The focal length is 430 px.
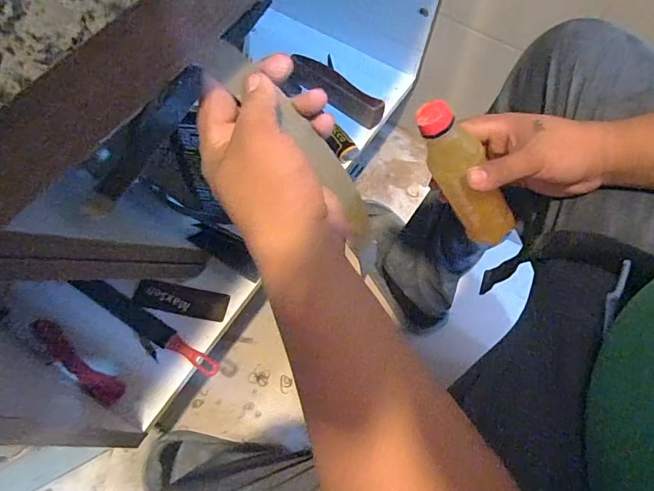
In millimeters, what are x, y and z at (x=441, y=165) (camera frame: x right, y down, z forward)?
(103, -72, 392)

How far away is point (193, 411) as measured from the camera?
715 mm

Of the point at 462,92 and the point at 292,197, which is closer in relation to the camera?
the point at 292,197

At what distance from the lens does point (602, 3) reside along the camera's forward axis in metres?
0.621

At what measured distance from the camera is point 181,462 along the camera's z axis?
61.1 centimetres

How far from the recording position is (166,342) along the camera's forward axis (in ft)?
1.956

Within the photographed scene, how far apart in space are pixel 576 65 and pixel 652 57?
0.222 feet

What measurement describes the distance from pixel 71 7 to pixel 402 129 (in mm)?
891

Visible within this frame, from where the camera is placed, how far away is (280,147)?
9.35 inches

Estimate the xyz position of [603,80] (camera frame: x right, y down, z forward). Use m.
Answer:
(0.269, -0.161, 0.421)

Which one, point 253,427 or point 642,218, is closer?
point 642,218

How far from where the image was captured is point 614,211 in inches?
14.80

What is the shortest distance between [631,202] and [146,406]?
581 millimetres

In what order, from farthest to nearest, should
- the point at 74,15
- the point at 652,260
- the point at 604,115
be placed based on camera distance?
the point at 604,115
the point at 652,260
the point at 74,15

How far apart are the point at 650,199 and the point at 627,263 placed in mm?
78

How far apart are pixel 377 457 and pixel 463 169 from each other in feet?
0.885

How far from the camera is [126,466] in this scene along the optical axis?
2.180ft

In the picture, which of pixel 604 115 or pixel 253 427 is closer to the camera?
pixel 604 115

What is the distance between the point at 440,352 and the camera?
761 mm

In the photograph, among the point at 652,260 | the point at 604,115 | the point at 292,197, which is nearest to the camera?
the point at 292,197

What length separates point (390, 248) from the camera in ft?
2.543

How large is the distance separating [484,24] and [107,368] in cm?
77.0

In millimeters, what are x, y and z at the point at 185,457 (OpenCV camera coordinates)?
(-203, 303, 621)
